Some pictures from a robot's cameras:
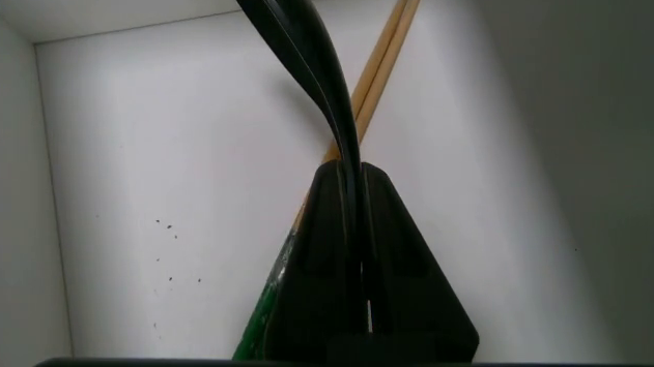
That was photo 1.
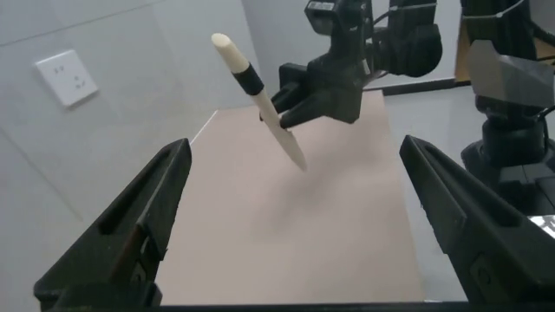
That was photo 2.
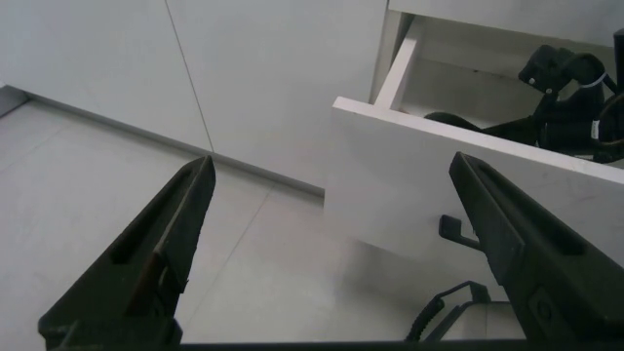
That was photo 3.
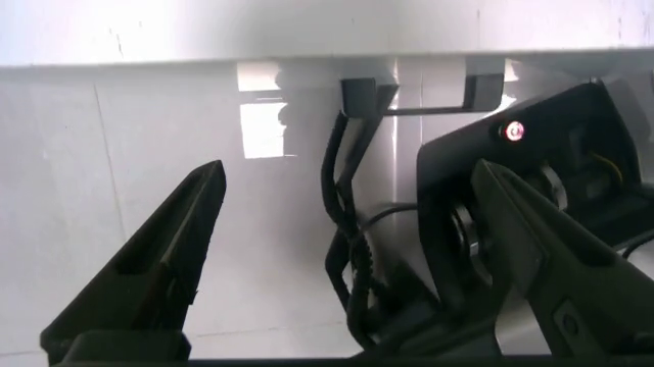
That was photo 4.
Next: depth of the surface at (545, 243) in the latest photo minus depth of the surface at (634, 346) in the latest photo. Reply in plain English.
Around 0.023 meters deeper.
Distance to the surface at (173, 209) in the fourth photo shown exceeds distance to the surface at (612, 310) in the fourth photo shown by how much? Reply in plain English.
Looks like 0.033 meters.
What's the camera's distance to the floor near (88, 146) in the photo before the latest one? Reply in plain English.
0.961 meters.
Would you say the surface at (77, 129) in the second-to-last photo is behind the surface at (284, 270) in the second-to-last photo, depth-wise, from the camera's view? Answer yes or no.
Yes
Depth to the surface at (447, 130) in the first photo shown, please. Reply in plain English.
Around 0.190 meters.
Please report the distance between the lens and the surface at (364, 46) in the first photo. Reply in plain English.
Its depth is about 0.192 meters.
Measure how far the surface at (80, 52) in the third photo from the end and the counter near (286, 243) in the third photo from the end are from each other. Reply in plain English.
I get 0.540 meters.
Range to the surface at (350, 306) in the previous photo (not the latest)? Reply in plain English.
Around 0.702 meters.
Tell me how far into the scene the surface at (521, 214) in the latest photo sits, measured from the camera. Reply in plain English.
It's 0.096 meters away.
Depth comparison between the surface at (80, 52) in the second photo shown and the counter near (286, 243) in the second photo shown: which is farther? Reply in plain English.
The surface at (80, 52) in the second photo shown is further.
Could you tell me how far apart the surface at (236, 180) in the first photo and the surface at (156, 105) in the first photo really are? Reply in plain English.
It's about 0.060 meters.
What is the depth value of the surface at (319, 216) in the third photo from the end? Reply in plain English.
That's 0.507 meters.
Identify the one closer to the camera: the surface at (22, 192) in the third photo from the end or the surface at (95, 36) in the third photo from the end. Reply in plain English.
The surface at (22, 192) in the third photo from the end is closest.
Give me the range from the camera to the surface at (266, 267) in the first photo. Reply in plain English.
Maybe 0.163 meters.
